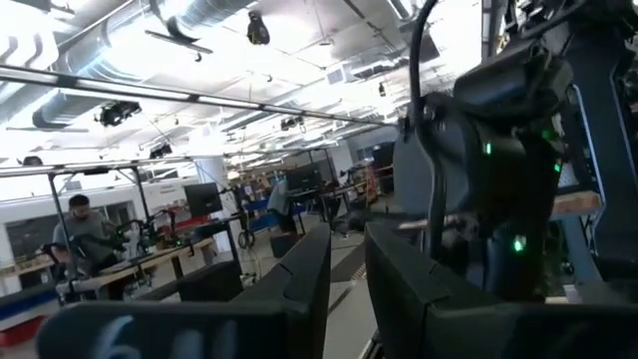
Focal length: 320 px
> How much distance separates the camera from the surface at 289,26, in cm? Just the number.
360.8
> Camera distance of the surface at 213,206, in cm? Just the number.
424.9
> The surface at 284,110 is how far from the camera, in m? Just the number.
5.123
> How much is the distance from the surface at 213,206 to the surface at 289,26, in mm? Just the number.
2414
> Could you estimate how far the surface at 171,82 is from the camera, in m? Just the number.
3.986
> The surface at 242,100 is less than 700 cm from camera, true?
Yes
